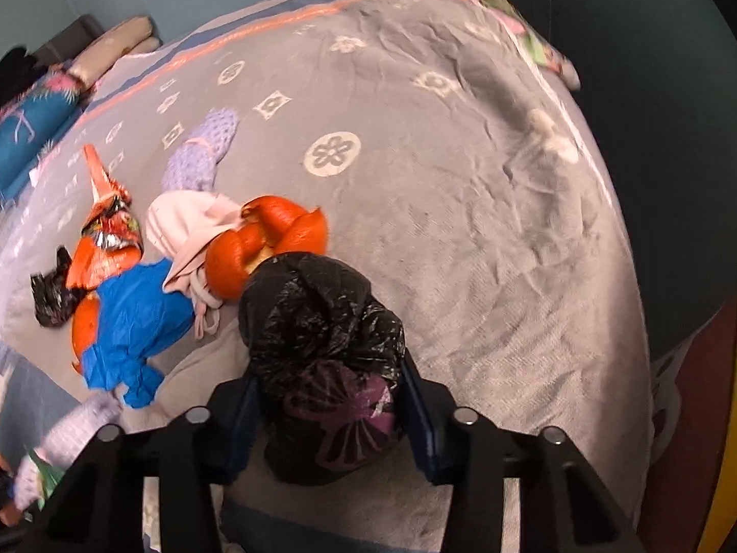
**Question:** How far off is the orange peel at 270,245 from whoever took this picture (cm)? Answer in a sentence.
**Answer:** Looking through the camera, the orange peel at 270,245 is about 15.4 cm away.

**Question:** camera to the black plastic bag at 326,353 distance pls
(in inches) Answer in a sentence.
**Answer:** The distance from the camera to the black plastic bag at 326,353 is 3.8 in.

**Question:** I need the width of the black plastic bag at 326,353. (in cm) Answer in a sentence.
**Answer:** A gripper closing on the black plastic bag at 326,353 needs an opening of about 5.1 cm.

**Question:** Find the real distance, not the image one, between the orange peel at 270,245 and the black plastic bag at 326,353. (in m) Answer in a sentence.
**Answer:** The distance from the orange peel at 270,245 to the black plastic bag at 326,353 is 0.076 m.

